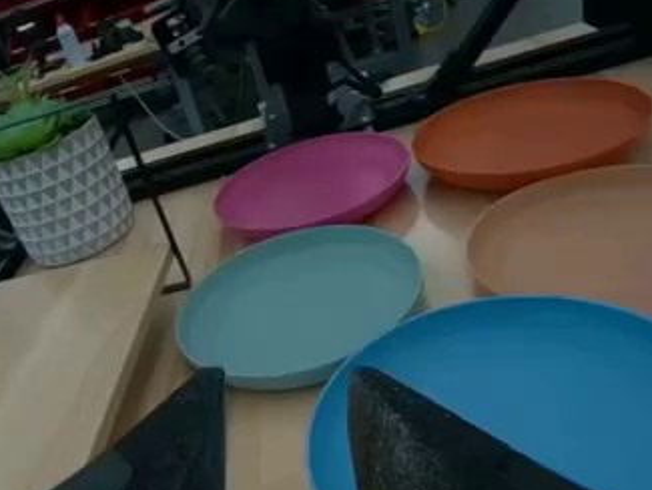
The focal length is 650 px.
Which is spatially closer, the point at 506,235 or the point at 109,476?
the point at 109,476

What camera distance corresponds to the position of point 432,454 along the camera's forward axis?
0.245 feet

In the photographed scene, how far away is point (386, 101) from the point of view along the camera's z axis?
0.770 metres

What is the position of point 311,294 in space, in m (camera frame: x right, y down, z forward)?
(-0.012, 0.038, 0.503)

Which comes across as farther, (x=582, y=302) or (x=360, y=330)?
(x=360, y=330)

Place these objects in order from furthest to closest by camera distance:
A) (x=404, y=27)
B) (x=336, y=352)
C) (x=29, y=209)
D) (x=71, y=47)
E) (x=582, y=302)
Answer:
1. (x=404, y=27)
2. (x=71, y=47)
3. (x=29, y=209)
4. (x=336, y=352)
5. (x=582, y=302)

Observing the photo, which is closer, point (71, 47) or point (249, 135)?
point (249, 135)

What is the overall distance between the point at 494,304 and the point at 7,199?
497 mm

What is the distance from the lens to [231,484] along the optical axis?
35.0 cm

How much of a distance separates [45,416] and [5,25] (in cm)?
358.7

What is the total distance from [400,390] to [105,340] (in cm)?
37.6

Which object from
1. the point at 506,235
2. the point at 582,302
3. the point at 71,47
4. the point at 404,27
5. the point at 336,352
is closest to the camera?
the point at 582,302

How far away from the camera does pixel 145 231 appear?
68.1cm

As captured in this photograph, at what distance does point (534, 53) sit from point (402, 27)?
2.747m

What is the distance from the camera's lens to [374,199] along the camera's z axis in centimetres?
57.3

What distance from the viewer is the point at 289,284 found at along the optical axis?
52.2 cm

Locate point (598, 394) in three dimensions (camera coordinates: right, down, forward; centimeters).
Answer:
(13.9, 7.8, 35.0)

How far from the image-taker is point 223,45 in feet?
1.853

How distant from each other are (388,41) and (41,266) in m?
3.194

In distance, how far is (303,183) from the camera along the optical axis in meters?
0.674

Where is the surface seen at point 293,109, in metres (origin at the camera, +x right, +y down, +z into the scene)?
(-0.039, -0.151, 0.742)

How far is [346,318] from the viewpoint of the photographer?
0.464 meters

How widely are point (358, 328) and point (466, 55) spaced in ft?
1.333
